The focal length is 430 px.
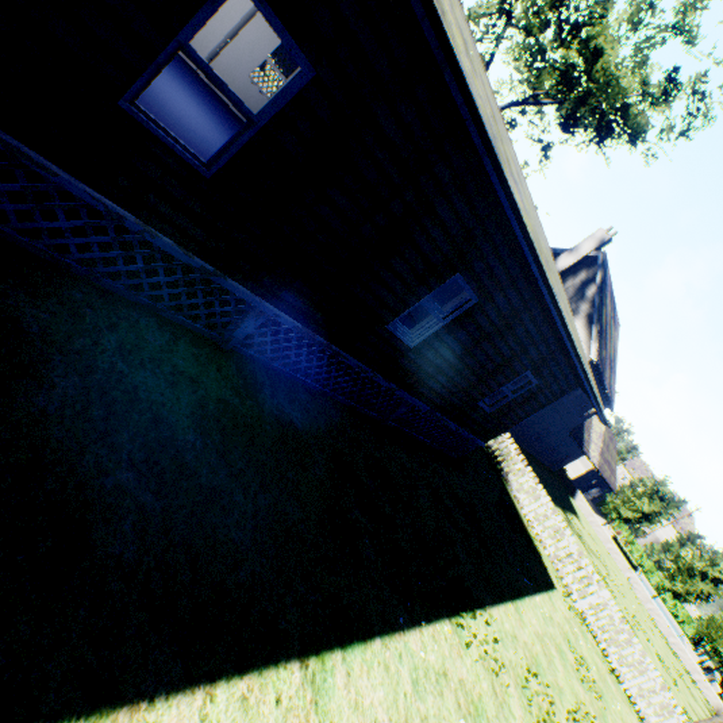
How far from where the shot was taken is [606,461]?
53.0 metres

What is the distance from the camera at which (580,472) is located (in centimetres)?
4684

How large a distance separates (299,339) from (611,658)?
50.5 ft

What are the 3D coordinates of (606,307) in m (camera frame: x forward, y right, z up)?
(27.06, 15.52, 3.45)

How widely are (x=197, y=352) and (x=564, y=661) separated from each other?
39.6ft

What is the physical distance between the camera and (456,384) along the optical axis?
410 inches

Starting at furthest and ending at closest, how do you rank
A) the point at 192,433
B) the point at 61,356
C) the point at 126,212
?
the point at 192,433
the point at 126,212
the point at 61,356

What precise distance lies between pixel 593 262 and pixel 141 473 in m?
28.6

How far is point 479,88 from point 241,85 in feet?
34.7

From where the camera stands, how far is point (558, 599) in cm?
1465

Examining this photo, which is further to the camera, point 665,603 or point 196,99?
point 665,603

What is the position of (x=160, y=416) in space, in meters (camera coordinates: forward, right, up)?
(4.92, -2.26, -0.62)

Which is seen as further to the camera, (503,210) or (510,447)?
(510,447)

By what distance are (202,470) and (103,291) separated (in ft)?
8.35

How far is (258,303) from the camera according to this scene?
6.22 meters

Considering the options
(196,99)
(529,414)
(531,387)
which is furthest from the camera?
(529,414)

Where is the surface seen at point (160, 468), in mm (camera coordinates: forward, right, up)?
(4517, -2066, -1093)

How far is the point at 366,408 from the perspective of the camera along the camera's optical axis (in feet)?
32.9

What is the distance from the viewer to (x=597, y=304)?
24936mm

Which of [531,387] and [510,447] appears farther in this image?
[510,447]

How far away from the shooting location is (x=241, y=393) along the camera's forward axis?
21.3 ft

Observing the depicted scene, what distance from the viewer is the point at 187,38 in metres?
3.74

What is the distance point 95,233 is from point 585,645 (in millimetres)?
17307
